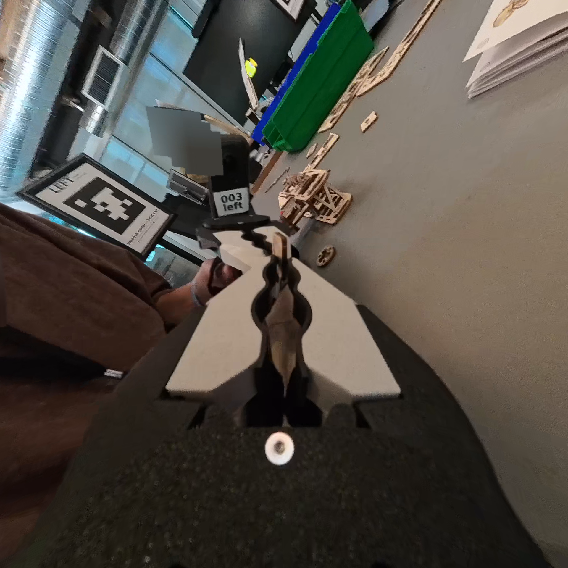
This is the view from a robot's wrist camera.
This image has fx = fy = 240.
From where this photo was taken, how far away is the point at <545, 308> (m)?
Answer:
Estimated at 0.096 metres.
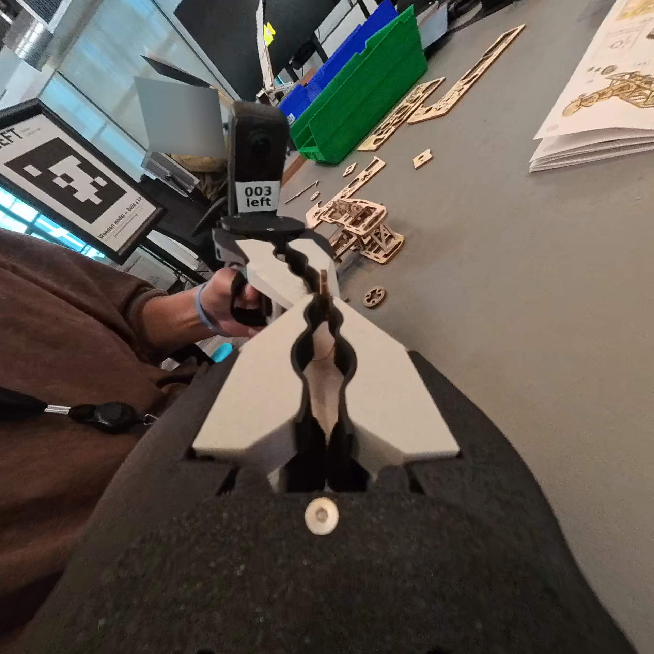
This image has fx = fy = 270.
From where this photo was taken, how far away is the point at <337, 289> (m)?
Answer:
Estimated at 0.182 metres.
